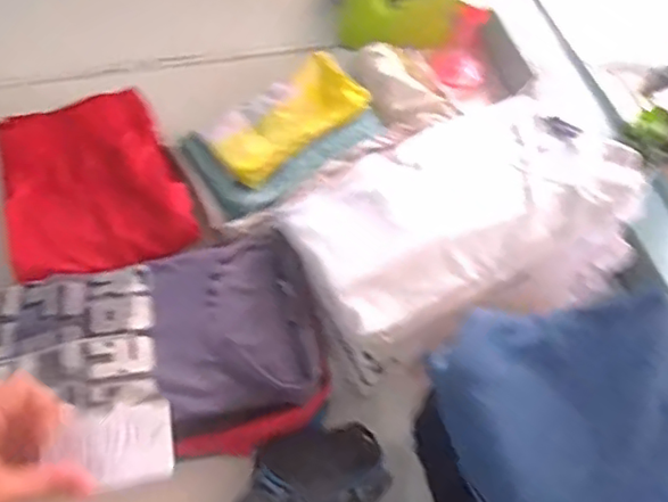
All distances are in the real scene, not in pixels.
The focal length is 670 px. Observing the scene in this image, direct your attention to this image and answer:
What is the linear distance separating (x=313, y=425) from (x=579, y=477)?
0.245 metres

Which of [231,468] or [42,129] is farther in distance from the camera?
[42,129]

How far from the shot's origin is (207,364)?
62.1 cm

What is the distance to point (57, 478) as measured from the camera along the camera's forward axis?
378mm

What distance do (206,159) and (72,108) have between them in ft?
0.593

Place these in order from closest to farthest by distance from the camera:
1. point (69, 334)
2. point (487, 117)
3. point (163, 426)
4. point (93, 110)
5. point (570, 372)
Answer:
point (163, 426)
point (570, 372)
point (69, 334)
point (487, 117)
point (93, 110)

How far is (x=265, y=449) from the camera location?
2.104ft

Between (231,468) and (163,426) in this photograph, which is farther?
(231,468)

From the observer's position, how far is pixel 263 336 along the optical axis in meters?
0.640

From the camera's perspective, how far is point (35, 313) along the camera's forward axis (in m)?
0.626

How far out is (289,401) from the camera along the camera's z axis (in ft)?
2.037

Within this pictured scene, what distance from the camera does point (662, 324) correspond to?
0.571 metres

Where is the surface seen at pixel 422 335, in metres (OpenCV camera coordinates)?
(0.086, 0.081, 0.649)

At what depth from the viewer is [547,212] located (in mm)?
646

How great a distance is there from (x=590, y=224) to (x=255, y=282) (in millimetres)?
335

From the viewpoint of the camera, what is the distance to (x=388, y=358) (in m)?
0.654

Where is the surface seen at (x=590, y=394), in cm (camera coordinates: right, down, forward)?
(20.8, 11.7, 54.5)

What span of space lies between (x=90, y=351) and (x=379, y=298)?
0.266m

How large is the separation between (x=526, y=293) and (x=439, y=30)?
1.477 ft

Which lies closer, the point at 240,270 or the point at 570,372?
the point at 570,372

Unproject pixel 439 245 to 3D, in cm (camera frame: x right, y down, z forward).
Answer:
(9.8, -0.5, 62.1)

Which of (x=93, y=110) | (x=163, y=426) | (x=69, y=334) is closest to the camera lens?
(x=163, y=426)

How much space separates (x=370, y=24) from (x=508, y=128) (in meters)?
0.341
